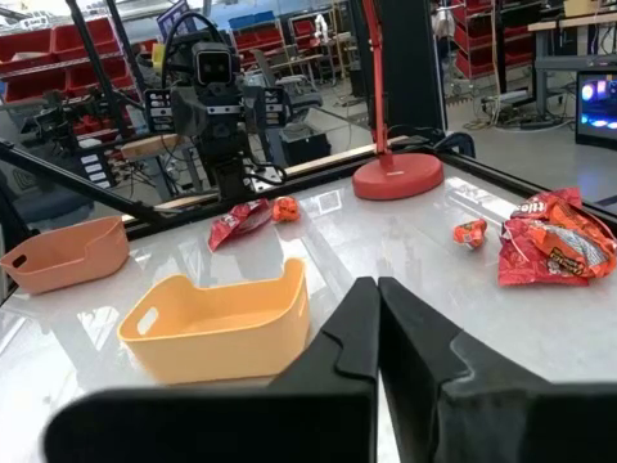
Camera distance of the spot at (x=494, y=118), in meters? Answer in JSON.
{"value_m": 3.94}

For the log: distance between the spot at (x=149, y=381) and the spot at (x=244, y=252), in meters? Answer in JSON.
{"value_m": 0.23}

Can you estimate how far the spot at (x=494, y=118) is from the spot at (x=550, y=292), in meters? Answer in JSON.
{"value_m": 4.10}

The spot at (x=73, y=67) and the spot at (x=528, y=165): distance, in meters? Answer in JSON.
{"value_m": 3.12}

From where the camera is, is the spot at (x=550, y=292) the more distant one compared to the spot at (x=289, y=151)? Answer in JSON.
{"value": false}

Find which of the spot at (x=73, y=67) and the spot at (x=244, y=252) lies farther from the camera. Answer in JSON.
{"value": "spot at (x=73, y=67)"}

